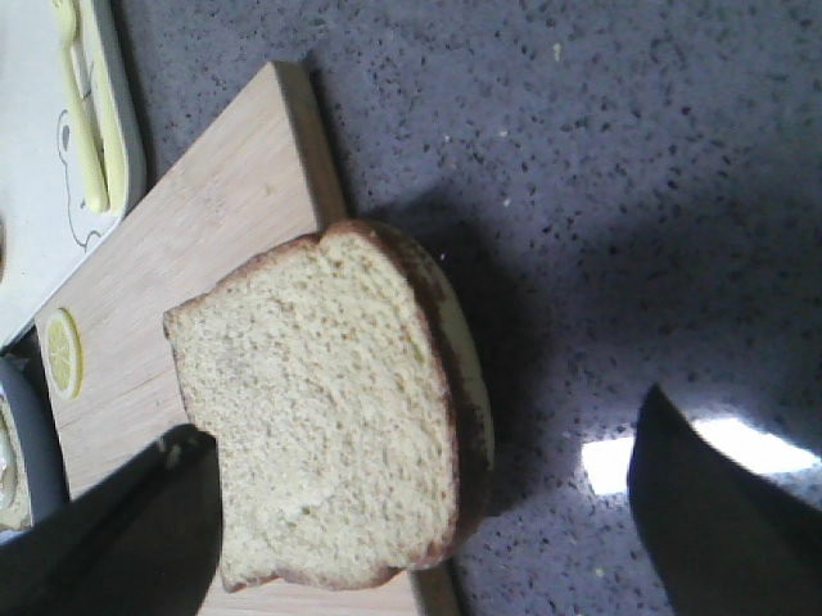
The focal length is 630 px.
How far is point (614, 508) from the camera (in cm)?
16.7
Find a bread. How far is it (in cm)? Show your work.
Position in the image: (326, 362)
Endpoints: (296, 239), (377, 584)
Span in the image = √((377 - 296)² + (584 - 239)²) = 354 px
Physical span ≈ 10.6 cm
Depth = focal length · physical span / span in the image = 630 · 10.6 / 354 = 18.9 cm
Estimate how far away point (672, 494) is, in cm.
9.8
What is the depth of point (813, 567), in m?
0.067
